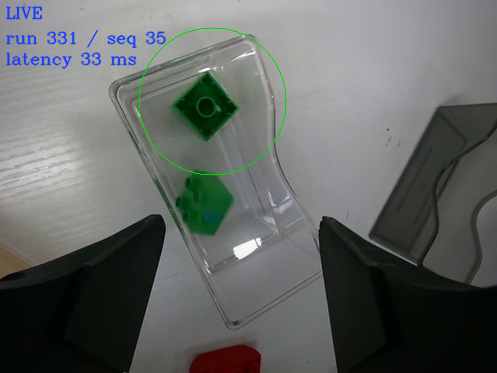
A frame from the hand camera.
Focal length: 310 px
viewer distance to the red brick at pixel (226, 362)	10.1 inches.
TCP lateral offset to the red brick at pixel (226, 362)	Left 0.5 inches.
